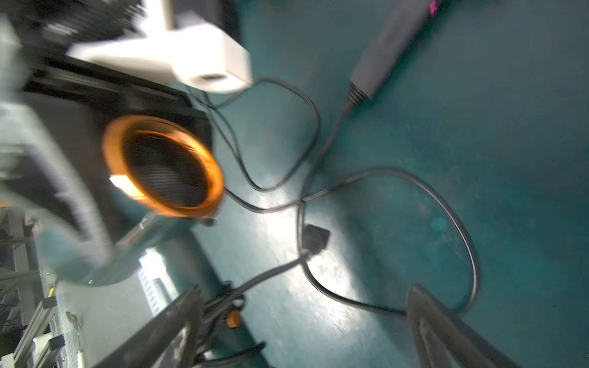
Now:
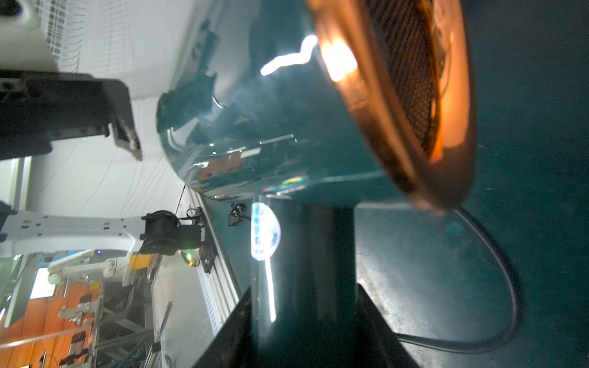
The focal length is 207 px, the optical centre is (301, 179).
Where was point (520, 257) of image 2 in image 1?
[486, 255]
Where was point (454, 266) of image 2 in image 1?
[431, 255]
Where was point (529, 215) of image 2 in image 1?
[502, 224]
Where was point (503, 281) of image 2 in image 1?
[468, 272]
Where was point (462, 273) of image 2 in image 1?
[437, 262]
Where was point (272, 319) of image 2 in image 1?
moved
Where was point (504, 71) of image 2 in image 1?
[519, 90]
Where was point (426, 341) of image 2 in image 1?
[393, 312]
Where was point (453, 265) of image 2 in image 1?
[430, 254]
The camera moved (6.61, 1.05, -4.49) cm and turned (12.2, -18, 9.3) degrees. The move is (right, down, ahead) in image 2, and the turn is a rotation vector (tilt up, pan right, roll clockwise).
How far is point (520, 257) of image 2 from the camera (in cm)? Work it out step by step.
Same point in image 1: (486, 255)
Lens distortion: small
With the camera's turn undone = (486, 255) rotated by (-12.2, 18, -9.3) degrees = (727, 308)
Disparity in x = 727 − 520 = 207 px
Pixels from centre = 727 − 301 = 426 px
Depth = (focal length × move right − pixels from centre × move ahead) / disparity = (207 × 6.61 − 426 × (-4.49)) / 207 = (1368.27 − (-1912.74)) / 207 = 3281.01 / 207 = 15.9 cm
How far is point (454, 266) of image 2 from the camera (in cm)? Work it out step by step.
Same point in image 1: (431, 255)
Lens distortion: small
With the camera's turn undone = (431, 255) rotated by (-12.2, 18, -9.3) degrees = (600, 309)
Disparity in x = 600 − 454 = 146 px
Pixels from centre = 600 − 301 = 299 px
Depth = (focal length × move right − pixels from centre × move ahead) / disparity = (207 × 6.61 − 299 × (-4.49)) / 146 = (1368.27 − (-1342.51)) / 146 = 2710.78 / 146 = 18.6 cm
